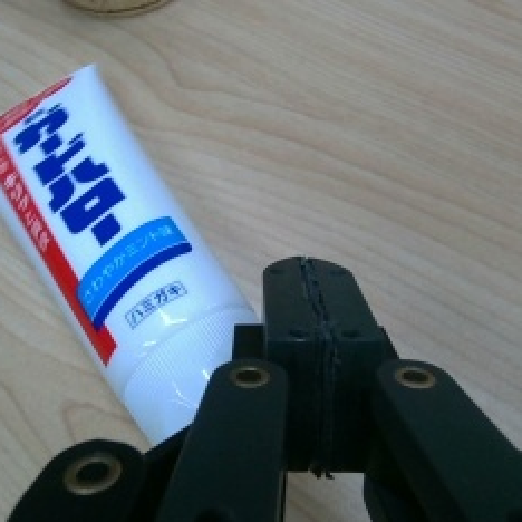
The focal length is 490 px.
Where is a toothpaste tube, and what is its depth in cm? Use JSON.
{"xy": [152, 304], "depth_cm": 12.8}
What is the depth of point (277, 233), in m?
0.161
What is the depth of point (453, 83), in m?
0.184
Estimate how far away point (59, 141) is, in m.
0.153
